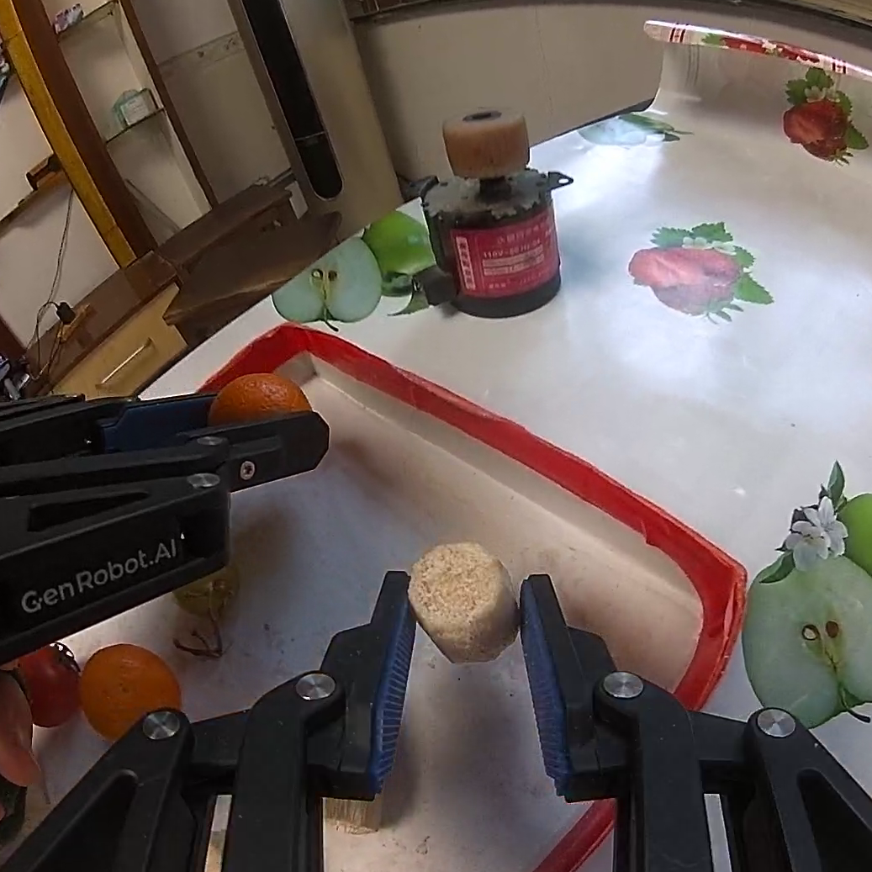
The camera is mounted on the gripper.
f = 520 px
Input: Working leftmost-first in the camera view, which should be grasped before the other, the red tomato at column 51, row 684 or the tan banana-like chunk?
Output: the red tomato
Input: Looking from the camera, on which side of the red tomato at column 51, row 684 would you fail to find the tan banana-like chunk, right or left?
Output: left
